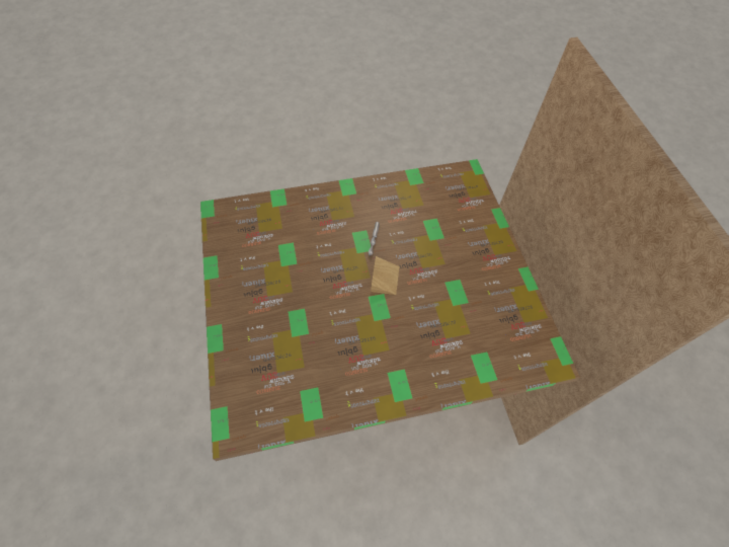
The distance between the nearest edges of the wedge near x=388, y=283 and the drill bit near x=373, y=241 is 2.0 cm.
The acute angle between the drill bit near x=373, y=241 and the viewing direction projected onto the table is 10°.
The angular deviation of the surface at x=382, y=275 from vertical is 61°.
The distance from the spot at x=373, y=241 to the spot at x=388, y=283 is 12.9 cm.
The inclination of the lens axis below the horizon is 59°.
